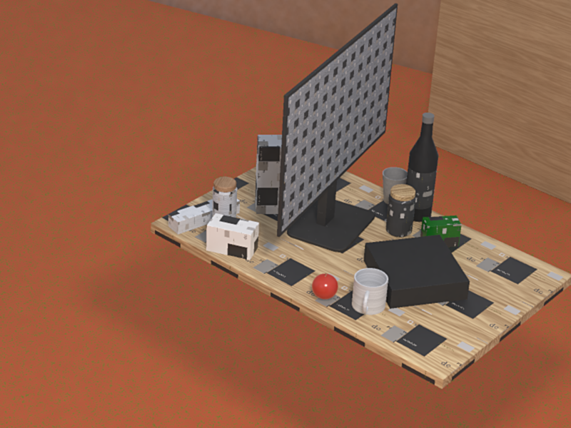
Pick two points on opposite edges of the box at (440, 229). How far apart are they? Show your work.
True size: about 10.2 cm
Edge pixels: (421, 227), (460, 232)
Size in the image = sqrt((460 - 421)^2 + (232 - 227)^2) = 39 px
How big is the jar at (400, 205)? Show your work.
True size: about 13.8 cm
Edge pixels: (397, 237), (403, 184)
Size in the image = sqrt((403 - 397)^2 + (237 - 184)^2) = 53 px
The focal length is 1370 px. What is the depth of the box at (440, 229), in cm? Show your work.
Distance = focal length * true size / size in the image = 1370 * 10.2 / 39 = 358.3 cm
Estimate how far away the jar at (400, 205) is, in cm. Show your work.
Distance = focal length * true size / size in the image = 1370 * 13.8 / 53 = 356.7 cm
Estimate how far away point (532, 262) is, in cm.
351.3
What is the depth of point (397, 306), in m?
3.316
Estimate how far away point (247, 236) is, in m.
3.428
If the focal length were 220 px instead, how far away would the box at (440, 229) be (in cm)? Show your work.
Distance = focal length * true size / size in the image = 220 * 10.2 / 39 = 57.5 cm
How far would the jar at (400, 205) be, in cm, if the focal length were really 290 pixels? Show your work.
Distance = focal length * true size / size in the image = 290 * 13.8 / 53 = 75.5 cm
